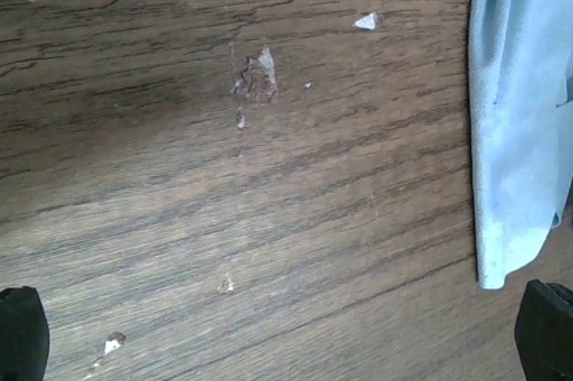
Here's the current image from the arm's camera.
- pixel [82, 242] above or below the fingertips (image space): above
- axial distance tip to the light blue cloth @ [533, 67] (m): 0.113
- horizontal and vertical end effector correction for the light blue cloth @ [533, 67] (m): right: 0.095, then up: 0.012
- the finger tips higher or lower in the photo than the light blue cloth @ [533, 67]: lower
